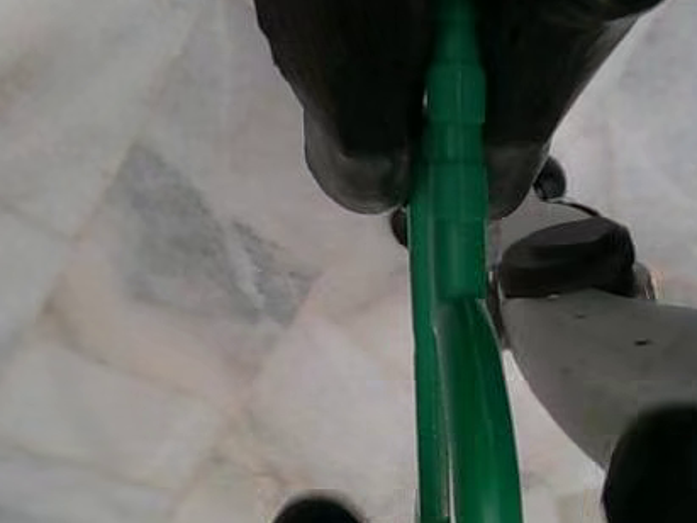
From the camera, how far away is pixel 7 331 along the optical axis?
0.776 metres

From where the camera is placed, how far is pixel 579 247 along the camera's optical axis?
343 mm

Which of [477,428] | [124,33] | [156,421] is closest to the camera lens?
[477,428]

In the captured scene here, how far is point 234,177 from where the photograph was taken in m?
0.729

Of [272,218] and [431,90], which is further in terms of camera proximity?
[272,218]

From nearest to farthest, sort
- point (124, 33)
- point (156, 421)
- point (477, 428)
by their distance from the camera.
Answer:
point (477, 428), point (124, 33), point (156, 421)

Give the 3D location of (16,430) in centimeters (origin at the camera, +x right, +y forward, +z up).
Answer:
(-40.3, 82.3, -20.5)

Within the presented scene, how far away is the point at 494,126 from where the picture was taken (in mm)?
75

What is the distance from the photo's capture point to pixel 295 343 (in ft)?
2.619

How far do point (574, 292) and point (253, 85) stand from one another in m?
0.459

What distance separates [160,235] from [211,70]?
0.187m

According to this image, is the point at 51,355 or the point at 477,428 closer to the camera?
the point at 477,428

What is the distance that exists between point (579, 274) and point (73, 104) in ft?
1.843

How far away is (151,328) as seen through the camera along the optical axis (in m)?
0.782

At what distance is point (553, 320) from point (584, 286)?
0.085 feet

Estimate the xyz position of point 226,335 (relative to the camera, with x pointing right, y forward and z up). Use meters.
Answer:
(-0.142, 0.789, -0.086)

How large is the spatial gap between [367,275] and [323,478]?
0.282 meters

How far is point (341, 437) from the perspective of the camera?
84.6 centimetres

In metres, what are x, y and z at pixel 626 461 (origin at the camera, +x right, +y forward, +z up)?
(0.028, 0.066, -0.020)

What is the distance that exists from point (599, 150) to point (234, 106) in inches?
15.79

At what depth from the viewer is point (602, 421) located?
28.1 centimetres

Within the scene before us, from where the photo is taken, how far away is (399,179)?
0.264 ft

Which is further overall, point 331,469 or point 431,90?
point 331,469
